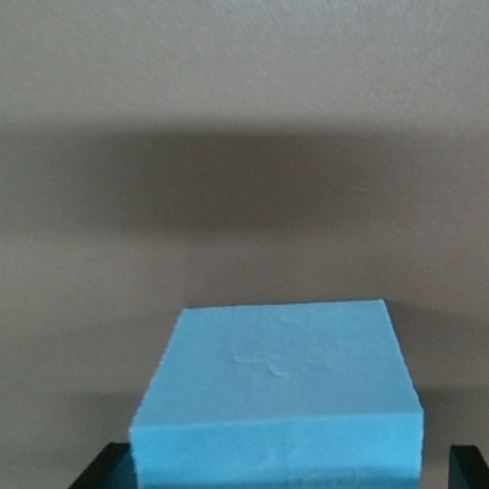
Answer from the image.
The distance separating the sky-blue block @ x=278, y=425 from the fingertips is 5.6cm.
